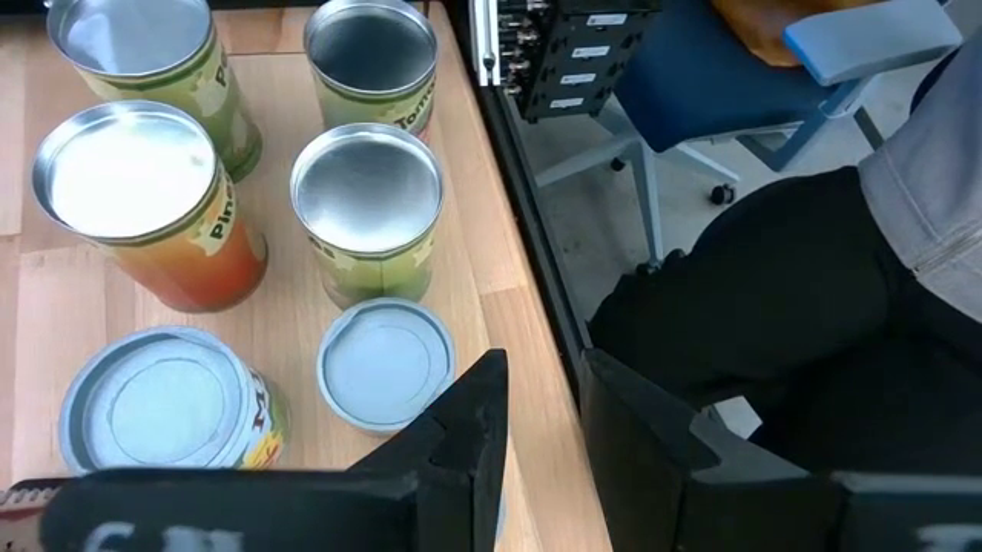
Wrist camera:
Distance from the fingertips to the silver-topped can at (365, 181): 0.146 metres.
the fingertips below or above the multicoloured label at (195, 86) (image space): Below.
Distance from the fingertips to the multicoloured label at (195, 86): 0.234 metres.
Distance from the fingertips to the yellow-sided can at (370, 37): 0.217 metres.
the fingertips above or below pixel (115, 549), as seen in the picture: Above.
